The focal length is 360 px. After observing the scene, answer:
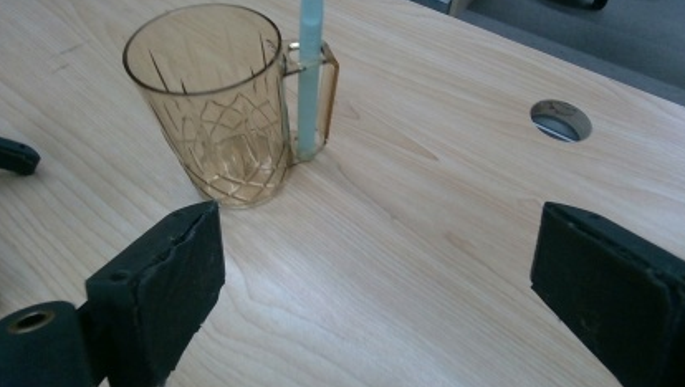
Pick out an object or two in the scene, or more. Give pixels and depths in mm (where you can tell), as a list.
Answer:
- amber cut-glass mug (219,103)
- pale blue toothbrush (306,73): 199 mm

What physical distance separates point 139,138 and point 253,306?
16.6 centimetres

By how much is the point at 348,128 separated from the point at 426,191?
3.18 inches

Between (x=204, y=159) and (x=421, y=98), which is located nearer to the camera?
(x=204, y=159)

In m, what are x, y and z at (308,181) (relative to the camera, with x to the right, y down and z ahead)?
(-0.024, -0.009, 0.256)

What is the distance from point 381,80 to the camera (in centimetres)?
32.0

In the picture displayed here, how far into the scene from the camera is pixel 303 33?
0.192 meters

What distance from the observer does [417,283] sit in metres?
0.215

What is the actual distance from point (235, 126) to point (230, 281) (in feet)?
0.305

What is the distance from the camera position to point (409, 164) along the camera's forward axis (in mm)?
266

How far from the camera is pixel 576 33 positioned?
1.366m

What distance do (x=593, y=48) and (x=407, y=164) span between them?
4.793ft

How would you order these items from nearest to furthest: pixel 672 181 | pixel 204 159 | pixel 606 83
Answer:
pixel 204 159
pixel 672 181
pixel 606 83

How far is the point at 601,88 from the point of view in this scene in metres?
0.323

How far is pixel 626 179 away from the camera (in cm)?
26.5

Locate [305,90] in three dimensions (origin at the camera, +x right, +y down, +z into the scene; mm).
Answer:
(-22, -60, 210)

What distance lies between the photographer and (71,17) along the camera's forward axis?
36.5 cm
